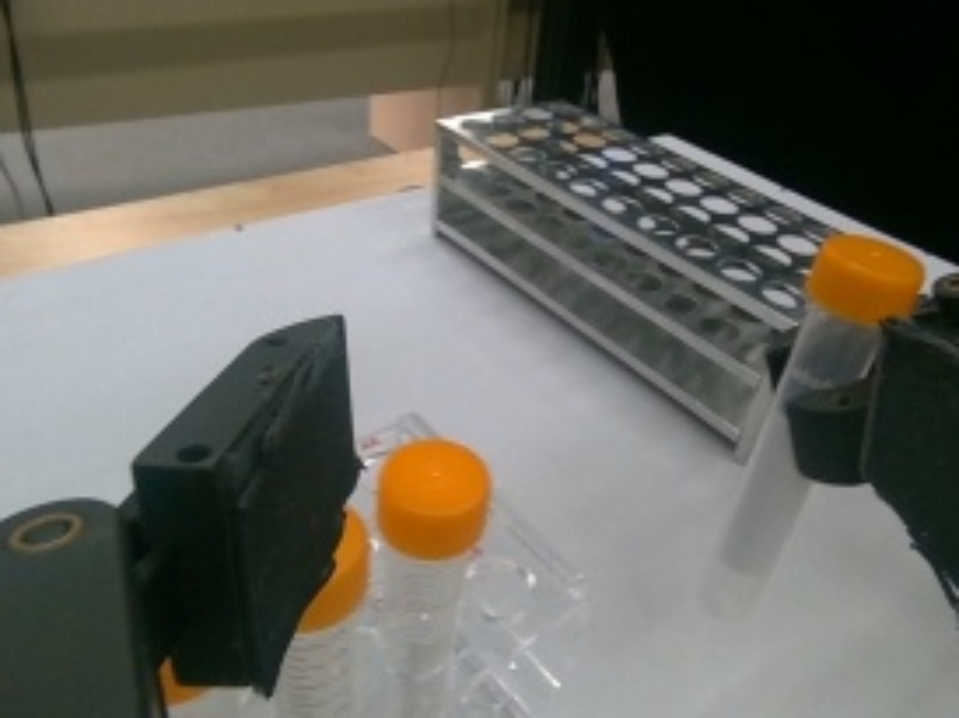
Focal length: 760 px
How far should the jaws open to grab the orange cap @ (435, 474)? Around 1.9 centimeters
